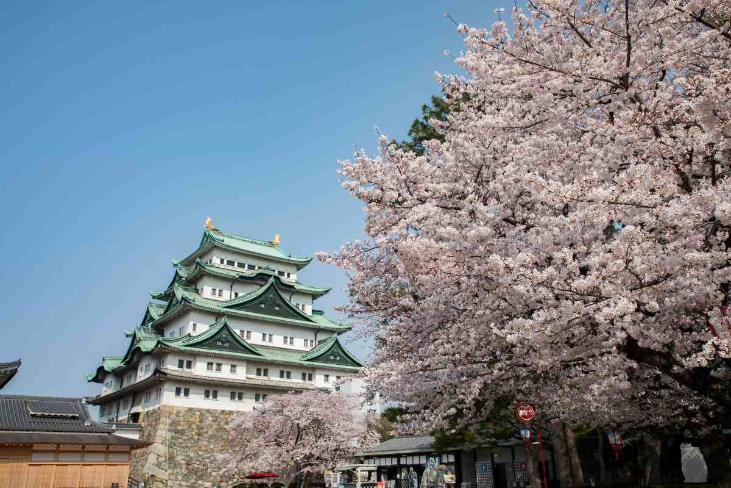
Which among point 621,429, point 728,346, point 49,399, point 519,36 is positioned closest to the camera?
point 728,346

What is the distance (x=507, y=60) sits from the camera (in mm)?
9703

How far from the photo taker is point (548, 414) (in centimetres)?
1443

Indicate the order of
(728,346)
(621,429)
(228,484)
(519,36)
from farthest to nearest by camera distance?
1. (228,484)
2. (621,429)
3. (519,36)
4. (728,346)

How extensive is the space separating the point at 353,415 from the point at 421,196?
25361 millimetres

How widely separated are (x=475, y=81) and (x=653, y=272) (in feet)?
25.1

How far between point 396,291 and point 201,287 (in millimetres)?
35529

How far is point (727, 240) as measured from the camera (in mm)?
7742

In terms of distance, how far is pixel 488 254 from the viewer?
10102mm

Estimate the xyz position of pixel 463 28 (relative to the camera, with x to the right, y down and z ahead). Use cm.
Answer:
(193, -424, 1003)

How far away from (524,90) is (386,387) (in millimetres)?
8998

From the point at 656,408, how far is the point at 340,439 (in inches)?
813

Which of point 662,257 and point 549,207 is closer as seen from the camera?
point 662,257

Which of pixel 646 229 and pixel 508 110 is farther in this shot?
pixel 508 110

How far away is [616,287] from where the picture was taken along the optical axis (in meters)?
7.09

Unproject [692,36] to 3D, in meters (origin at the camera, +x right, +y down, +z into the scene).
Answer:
(6.59, -4.18, 10.23)

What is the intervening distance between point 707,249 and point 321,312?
46282mm

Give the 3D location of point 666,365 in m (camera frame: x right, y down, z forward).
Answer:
(5.12, 2.06, 8.64)

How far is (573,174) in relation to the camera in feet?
33.2

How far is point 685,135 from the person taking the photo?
748 centimetres

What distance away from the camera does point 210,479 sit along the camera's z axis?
35156mm

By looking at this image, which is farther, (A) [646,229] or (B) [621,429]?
(B) [621,429]

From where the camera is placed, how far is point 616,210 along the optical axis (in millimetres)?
7785
